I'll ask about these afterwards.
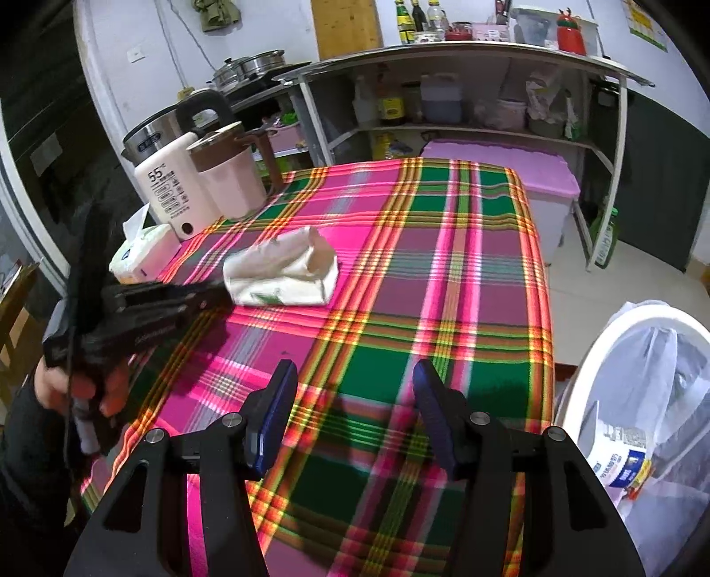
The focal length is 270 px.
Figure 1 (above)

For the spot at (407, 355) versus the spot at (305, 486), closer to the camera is the spot at (305, 486).
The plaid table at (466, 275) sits 19.4 cm from the camera.
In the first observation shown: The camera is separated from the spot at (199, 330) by 22.8 cm.
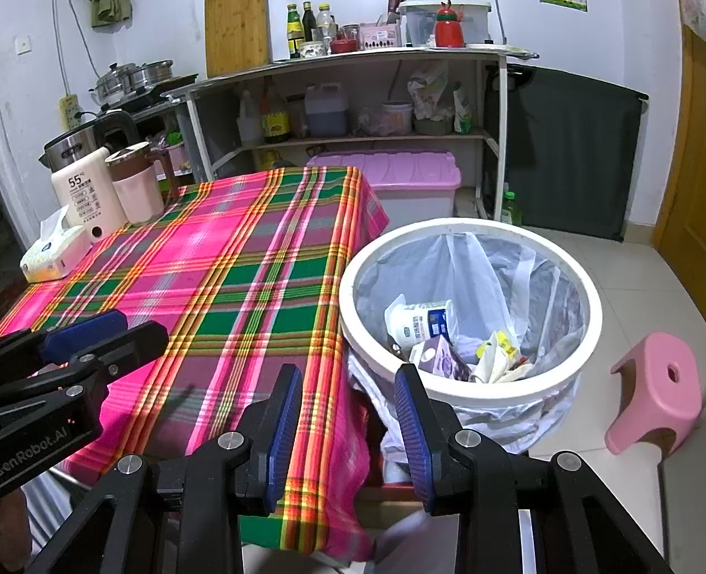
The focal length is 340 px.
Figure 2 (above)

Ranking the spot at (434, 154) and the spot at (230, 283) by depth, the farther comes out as the spot at (434, 154).
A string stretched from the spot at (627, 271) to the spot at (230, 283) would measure 139.6 cm.
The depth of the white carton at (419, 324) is 33.3 cm.
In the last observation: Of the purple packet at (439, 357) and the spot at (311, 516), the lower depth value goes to the spot at (311, 516).
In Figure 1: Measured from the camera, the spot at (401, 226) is 25.4 cm away.
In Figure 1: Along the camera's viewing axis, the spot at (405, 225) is 25.3 cm out.
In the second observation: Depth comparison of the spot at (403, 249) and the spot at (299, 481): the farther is the spot at (403, 249).
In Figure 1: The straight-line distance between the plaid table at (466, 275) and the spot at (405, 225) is 8.7 cm.
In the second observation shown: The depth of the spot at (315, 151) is 134.3 cm.
